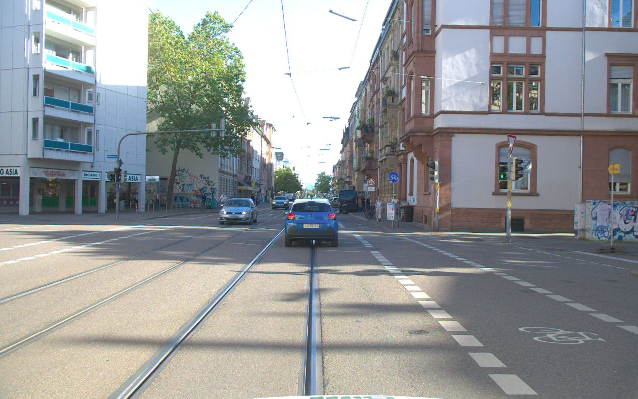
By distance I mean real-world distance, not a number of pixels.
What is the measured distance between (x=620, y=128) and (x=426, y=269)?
65.7ft

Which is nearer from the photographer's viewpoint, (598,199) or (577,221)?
(577,221)

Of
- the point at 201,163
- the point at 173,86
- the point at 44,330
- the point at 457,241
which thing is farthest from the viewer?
the point at 201,163

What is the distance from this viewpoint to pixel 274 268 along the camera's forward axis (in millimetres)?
11634

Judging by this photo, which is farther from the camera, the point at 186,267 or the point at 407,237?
the point at 407,237

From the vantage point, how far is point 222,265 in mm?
11979

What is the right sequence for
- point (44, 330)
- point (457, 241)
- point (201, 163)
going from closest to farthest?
point (44, 330) < point (457, 241) < point (201, 163)

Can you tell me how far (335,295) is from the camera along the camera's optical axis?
8.53 metres

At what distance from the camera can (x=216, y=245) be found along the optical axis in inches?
672

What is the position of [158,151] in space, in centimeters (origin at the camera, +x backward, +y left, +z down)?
(-6195, 1920, -492)

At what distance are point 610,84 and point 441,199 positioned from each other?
1042cm

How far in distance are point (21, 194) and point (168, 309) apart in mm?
34135

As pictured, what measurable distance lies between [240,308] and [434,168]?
63.2 feet

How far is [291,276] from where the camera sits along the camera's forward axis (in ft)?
34.4

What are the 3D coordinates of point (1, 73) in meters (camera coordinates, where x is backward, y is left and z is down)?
(-36.90, 22.17, -8.05)

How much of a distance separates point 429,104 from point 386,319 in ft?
75.3

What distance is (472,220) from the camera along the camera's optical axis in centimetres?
2653

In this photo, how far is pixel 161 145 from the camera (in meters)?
51.6

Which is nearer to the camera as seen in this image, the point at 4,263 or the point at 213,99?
the point at 4,263

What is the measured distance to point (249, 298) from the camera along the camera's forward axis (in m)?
8.36

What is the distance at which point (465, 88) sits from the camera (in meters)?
26.6

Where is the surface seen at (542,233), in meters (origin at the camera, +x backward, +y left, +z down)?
(-25.54, -10.39, 1.67)

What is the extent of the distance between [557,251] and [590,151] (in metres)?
11.1
